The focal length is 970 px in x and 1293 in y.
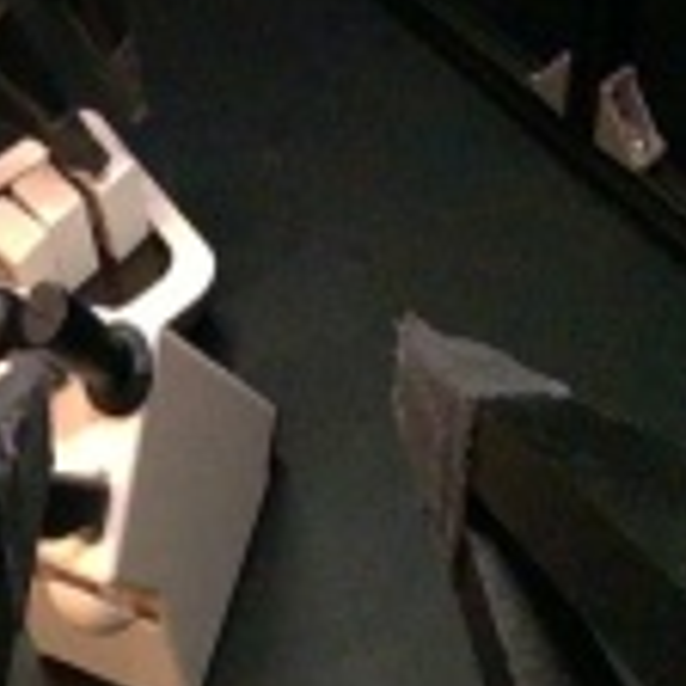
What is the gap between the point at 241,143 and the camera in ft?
1.911

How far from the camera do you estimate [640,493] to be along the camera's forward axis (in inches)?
3.89

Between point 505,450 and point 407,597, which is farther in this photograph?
point 407,597

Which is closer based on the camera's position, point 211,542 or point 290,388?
point 211,542

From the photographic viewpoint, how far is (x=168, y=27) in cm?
66.0

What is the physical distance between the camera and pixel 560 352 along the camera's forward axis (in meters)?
0.476

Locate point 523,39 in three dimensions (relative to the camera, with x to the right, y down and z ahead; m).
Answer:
(0.102, -0.131, 0.568)

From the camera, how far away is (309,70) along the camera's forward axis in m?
0.617

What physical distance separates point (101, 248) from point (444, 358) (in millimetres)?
376

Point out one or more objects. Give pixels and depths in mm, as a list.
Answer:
- stove [143,591]: 328 mm

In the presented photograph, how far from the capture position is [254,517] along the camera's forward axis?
1.403 feet

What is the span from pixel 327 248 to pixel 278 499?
127 mm

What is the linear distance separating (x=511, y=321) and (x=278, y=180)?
0.497 feet

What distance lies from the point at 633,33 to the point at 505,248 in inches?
3.93

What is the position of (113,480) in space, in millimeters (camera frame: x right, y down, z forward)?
(-74, 33, 306)

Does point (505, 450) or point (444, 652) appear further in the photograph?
point (444, 652)

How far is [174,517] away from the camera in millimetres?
343

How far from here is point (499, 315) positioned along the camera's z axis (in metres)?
0.490
